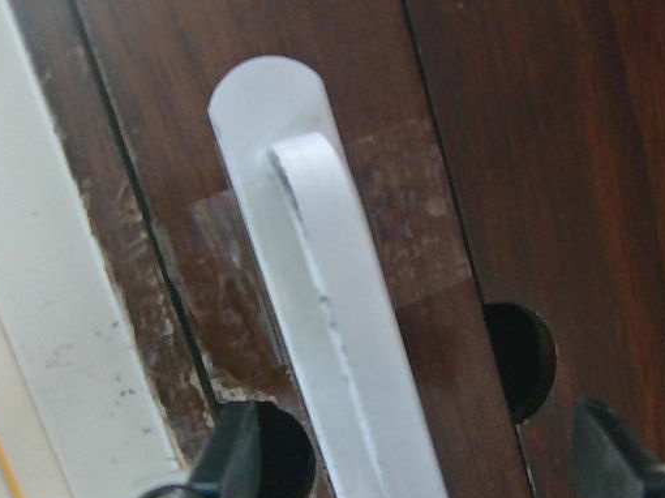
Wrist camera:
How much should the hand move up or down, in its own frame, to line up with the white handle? 0.075 m up.
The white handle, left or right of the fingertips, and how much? 0.036 m to the left.
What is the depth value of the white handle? 0.153 m.
